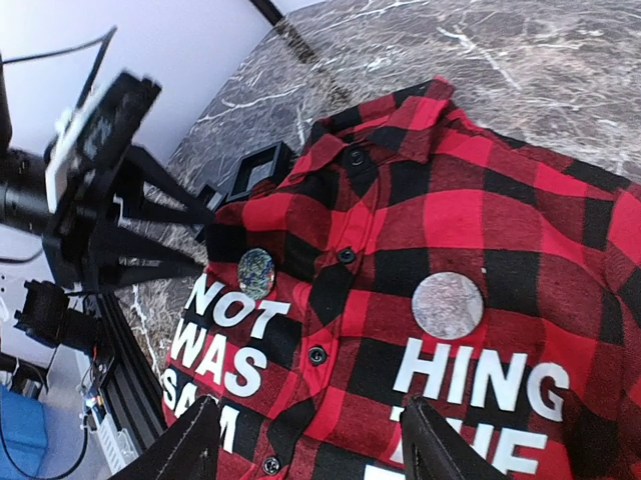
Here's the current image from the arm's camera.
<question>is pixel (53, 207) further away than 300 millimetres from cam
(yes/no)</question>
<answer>No</answer>
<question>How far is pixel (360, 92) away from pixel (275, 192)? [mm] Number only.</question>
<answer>183</answer>
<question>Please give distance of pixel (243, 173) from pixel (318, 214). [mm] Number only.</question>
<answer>174</answer>
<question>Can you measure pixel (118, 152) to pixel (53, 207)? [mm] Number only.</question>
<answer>58</answer>
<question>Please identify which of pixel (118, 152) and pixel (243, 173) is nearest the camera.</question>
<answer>pixel (118, 152)</answer>
